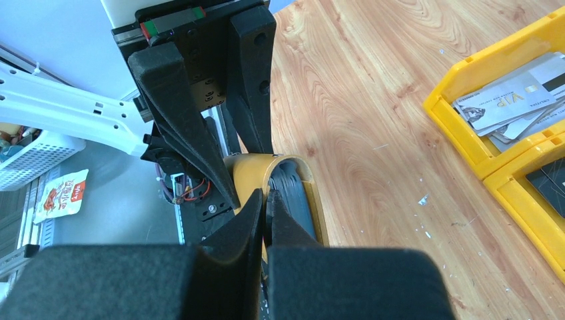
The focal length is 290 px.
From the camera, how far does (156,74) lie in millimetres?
124

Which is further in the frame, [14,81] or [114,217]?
[114,217]

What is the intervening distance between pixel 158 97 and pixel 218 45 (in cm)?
4.3

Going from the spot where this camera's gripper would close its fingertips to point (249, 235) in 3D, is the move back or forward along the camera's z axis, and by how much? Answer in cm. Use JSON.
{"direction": "back", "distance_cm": 6.2}

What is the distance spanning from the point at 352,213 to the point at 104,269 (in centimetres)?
38.4

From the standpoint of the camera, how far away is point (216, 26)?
13.9 centimetres

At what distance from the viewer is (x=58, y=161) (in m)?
0.704

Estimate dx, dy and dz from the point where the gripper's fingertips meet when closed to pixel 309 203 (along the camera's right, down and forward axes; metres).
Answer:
(0.022, 0.005, 0.004)

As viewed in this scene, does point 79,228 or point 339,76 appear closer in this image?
point 339,76

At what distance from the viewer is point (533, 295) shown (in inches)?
11.37

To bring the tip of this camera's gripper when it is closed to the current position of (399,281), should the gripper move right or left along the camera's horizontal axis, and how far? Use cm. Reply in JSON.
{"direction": "right", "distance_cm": 1.9}

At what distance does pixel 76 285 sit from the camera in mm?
31

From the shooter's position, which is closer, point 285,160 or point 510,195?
point 285,160

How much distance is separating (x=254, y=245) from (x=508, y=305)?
349 millimetres

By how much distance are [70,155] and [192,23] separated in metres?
0.744

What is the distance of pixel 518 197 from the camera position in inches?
11.40

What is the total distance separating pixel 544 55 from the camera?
0.353m

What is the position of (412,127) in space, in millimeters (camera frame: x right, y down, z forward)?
(187, -44, 402)

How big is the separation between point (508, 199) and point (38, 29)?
78.9 centimetres

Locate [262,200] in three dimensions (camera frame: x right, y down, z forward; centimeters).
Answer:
(-0.8, 1.8, 12.6)

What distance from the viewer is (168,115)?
0.146 metres

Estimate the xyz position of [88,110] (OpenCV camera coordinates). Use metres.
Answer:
(-0.238, -0.060, 0.354)

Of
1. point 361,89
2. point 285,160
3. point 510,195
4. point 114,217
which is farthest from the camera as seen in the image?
point 114,217

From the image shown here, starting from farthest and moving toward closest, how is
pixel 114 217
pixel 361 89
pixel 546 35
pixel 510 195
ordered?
pixel 114 217, pixel 361 89, pixel 546 35, pixel 510 195

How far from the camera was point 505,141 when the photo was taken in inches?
13.35

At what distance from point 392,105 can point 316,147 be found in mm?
128

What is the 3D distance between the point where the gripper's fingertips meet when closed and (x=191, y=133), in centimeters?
5.6
